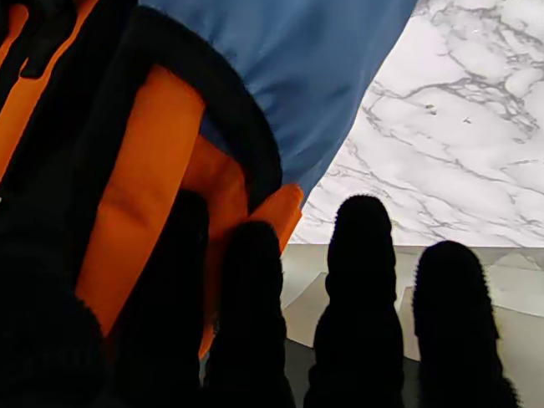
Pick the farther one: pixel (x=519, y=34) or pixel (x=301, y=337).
pixel (x=301, y=337)
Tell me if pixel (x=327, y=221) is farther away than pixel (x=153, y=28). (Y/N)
Y
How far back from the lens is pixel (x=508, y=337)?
about 619mm
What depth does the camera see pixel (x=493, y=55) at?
about 241mm
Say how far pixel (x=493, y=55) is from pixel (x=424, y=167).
about 133mm
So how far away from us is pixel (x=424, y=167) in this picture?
about 365mm
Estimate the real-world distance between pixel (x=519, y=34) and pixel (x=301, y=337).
about 676mm
